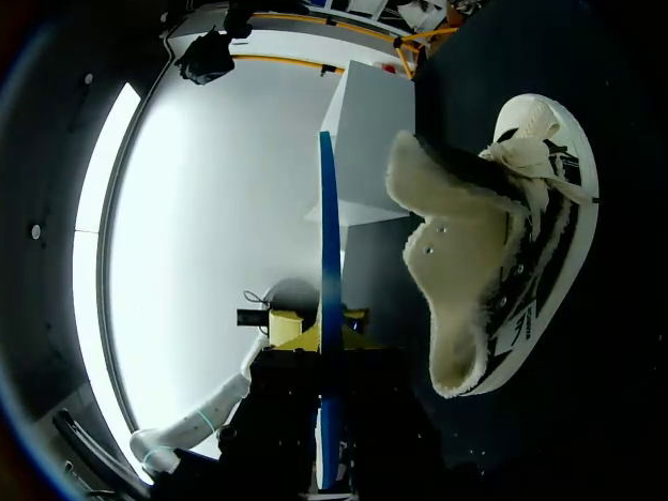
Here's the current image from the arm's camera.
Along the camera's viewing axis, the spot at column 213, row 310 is 1.39 m out.
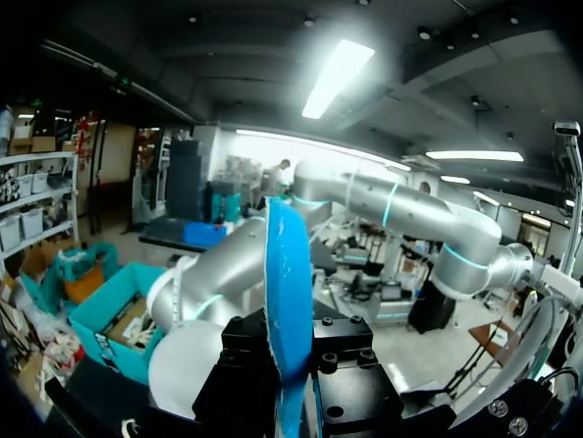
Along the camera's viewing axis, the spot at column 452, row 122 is 2.42 m out.
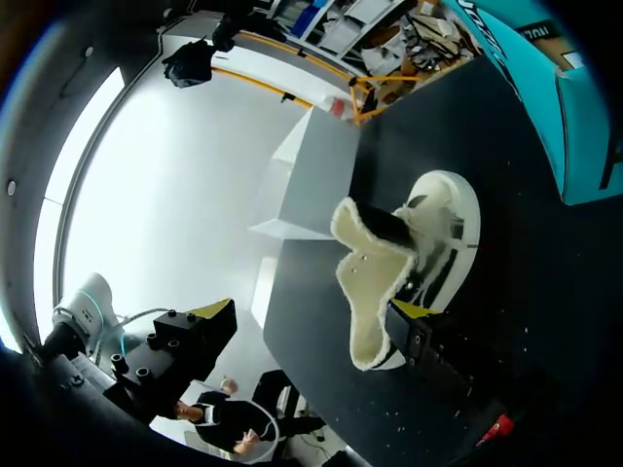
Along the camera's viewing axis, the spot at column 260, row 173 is 1.61 m out.
